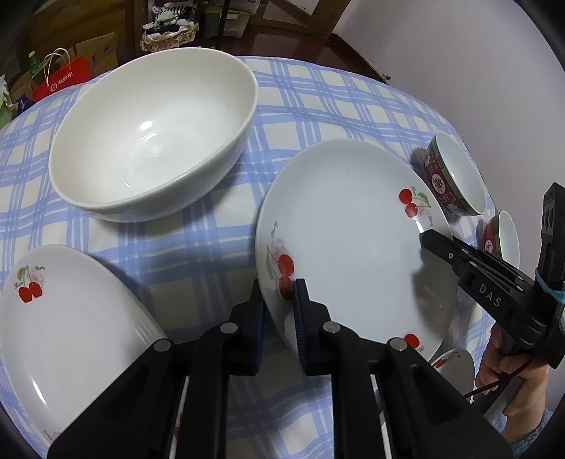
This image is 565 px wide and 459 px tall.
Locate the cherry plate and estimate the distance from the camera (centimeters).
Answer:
[349, 240], 15.8 centimeters

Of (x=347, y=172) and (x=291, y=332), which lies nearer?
(x=291, y=332)

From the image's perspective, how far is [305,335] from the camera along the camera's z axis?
75mm

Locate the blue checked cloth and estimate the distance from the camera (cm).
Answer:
(197, 247), 12.8 cm

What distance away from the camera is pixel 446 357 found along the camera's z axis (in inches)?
5.40

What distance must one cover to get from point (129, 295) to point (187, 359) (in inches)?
1.90

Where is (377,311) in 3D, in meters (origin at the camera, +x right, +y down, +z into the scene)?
(0.074, 0.062, 0.145)

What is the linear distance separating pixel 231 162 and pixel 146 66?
11.6cm

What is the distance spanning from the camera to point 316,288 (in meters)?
0.139

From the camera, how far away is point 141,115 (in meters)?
0.126

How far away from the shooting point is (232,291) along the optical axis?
125mm

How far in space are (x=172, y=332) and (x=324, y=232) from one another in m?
0.121

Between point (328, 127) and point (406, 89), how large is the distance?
4.762 ft

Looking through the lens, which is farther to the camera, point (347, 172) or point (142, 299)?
point (347, 172)

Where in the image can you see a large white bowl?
(152, 141)

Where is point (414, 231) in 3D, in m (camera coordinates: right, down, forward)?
(0.127, 0.001, 0.178)

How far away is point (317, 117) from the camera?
19.3 centimetres

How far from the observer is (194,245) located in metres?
0.128

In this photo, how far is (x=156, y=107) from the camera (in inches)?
5.12

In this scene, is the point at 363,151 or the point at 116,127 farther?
the point at 363,151
